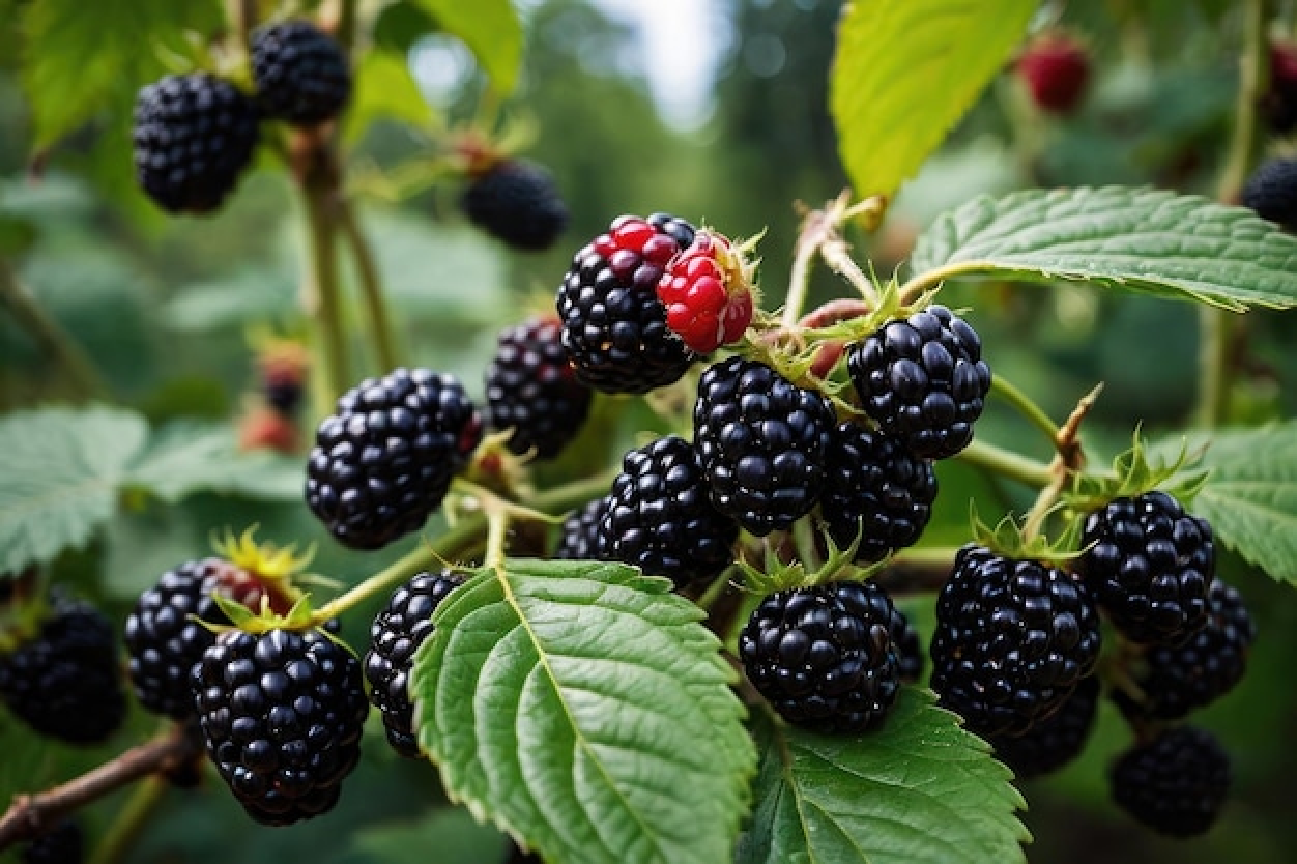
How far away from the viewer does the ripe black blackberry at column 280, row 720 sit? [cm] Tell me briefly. It's 24.3 cm away.
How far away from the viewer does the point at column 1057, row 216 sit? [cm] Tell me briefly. It's 28.3 cm away.
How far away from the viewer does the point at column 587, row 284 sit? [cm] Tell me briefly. It's 25.3 cm away.
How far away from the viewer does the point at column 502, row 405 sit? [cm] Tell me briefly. It's 29.7 cm away.
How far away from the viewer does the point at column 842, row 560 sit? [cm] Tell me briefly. It's 24.3 cm away.
